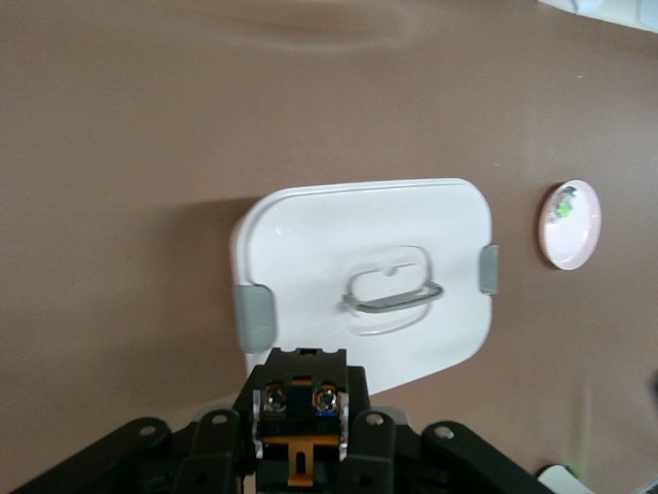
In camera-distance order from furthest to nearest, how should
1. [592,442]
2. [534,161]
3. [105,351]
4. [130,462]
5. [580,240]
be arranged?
[592,442] > [580,240] > [534,161] > [105,351] > [130,462]

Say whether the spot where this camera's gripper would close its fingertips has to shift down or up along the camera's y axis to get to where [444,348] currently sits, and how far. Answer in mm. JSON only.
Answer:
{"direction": "down", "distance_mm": 58}

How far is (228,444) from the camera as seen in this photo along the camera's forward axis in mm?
103

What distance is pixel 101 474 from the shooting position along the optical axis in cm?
9.2

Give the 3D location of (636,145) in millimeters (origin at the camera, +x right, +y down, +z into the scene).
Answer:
(707, -245, 916)

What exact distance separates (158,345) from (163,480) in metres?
0.418

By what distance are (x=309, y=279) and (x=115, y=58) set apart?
0.323 metres

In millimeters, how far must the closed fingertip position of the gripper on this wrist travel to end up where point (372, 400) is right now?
518

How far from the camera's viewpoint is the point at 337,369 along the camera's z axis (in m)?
0.131

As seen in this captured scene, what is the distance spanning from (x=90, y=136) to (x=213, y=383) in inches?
12.97

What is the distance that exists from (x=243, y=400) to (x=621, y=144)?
1.057 meters

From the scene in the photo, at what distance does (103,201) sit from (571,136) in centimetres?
84.2

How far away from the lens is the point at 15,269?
412 millimetres

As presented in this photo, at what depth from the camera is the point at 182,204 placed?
1.574ft

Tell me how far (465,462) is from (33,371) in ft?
1.619

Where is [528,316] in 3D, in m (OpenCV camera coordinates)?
(0.399, 0.132, 0.804)

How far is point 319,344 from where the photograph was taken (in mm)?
410

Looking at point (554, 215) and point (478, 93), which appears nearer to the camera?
point (478, 93)

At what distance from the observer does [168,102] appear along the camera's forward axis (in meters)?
0.460

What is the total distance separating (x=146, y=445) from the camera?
0.103 m

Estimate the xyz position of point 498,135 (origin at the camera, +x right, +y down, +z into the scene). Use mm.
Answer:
(296, -207, 708)

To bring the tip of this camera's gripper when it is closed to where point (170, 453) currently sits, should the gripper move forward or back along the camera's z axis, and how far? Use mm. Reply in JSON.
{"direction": "back", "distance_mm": 53}

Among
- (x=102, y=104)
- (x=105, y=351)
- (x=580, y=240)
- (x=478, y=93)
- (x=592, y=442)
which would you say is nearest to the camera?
(x=102, y=104)

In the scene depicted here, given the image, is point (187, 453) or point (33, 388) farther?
point (33, 388)

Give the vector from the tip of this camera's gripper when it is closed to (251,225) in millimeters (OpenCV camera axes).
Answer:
(-64, -86, 204)

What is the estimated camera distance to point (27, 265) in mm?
416

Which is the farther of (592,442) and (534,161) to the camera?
(592,442)
